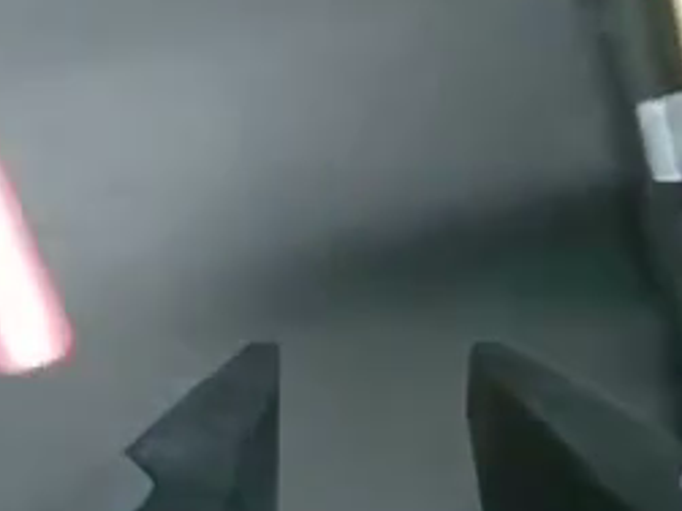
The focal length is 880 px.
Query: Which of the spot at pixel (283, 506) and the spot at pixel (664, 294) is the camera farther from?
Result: the spot at pixel (664, 294)
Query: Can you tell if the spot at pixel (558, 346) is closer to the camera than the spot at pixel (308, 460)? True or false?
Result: false
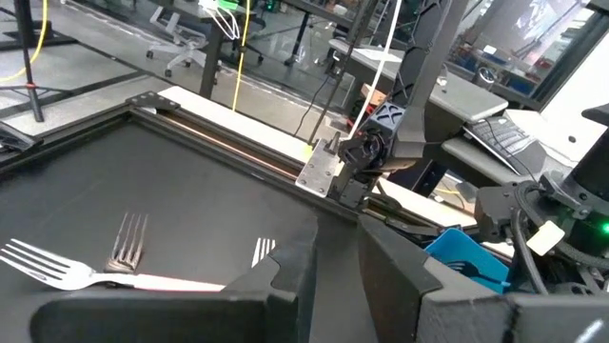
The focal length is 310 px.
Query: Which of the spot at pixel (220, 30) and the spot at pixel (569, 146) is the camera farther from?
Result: the spot at pixel (220, 30)
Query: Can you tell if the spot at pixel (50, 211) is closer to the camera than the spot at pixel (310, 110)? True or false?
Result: true
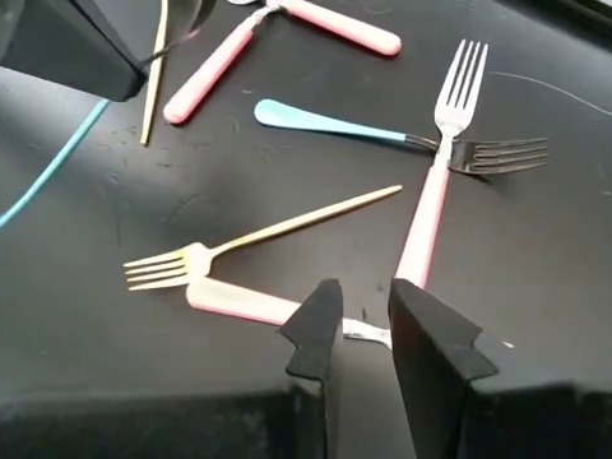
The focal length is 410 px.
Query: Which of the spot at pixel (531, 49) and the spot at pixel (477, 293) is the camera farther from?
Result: the spot at pixel (531, 49)
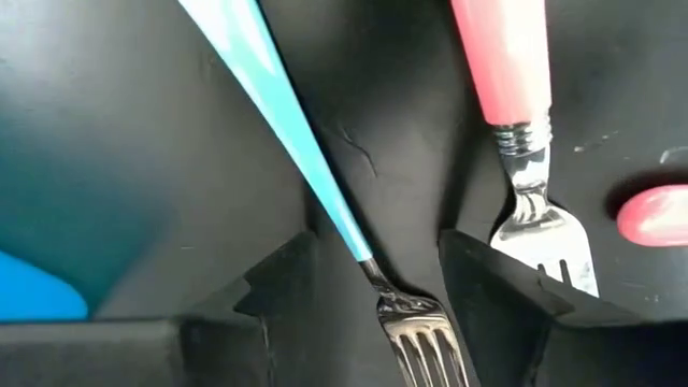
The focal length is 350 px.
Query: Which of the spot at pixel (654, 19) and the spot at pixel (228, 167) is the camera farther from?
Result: the spot at pixel (228, 167)
